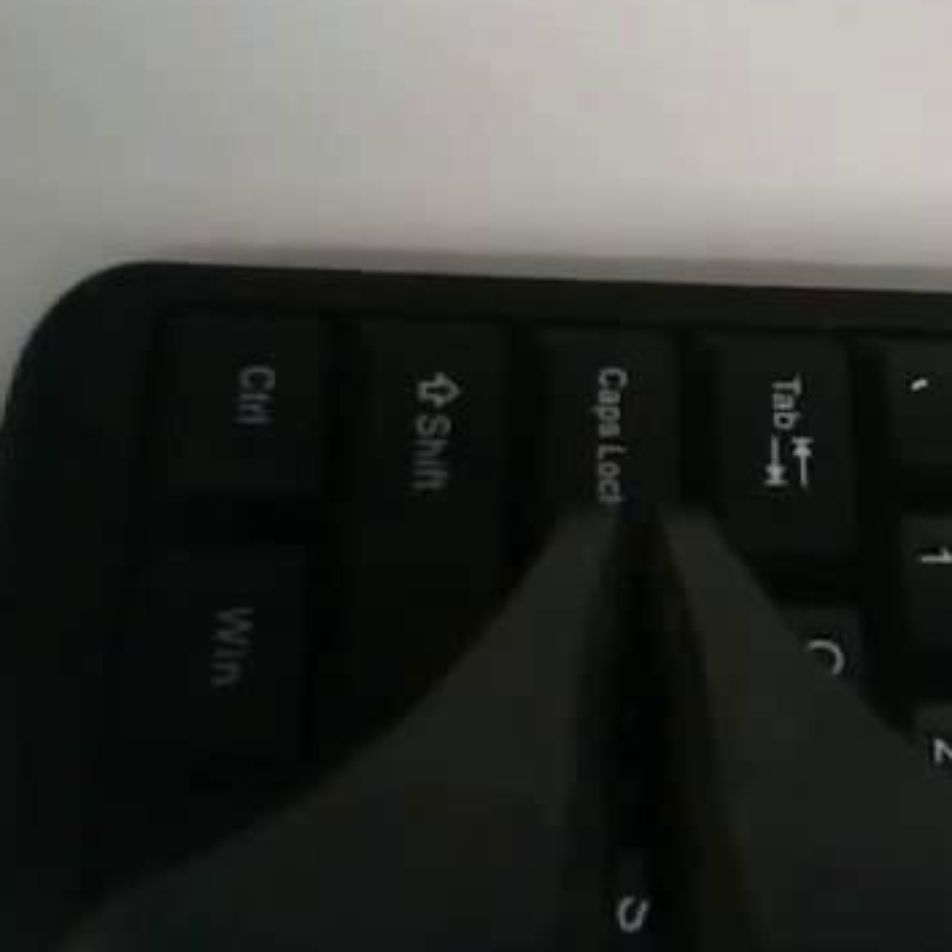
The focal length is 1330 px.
> Forward distance along the tool axis, fingertips to the key at x=786, y=451? Roughly is fine.
About 1 in.
> Need to know: does aligning with the key at x=786, y=451 require a leftward move of the jaws? True or false?
false
> you're the gripper. is the keyboard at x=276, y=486 less than 2.6 in from your fingertips? True or false?
true
